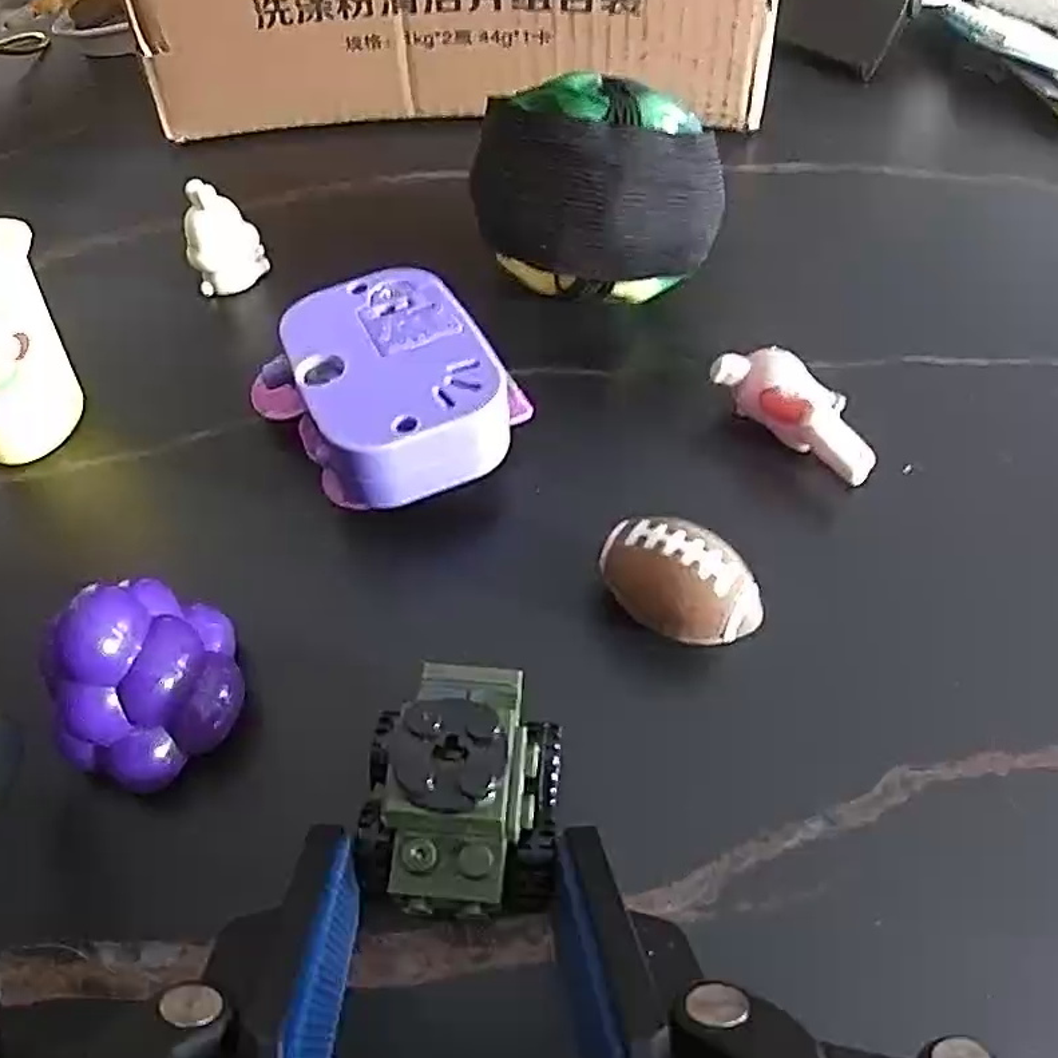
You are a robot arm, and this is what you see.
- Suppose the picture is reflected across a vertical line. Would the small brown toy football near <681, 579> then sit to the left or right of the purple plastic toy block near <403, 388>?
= left
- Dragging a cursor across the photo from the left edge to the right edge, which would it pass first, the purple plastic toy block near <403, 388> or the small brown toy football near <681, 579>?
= the purple plastic toy block
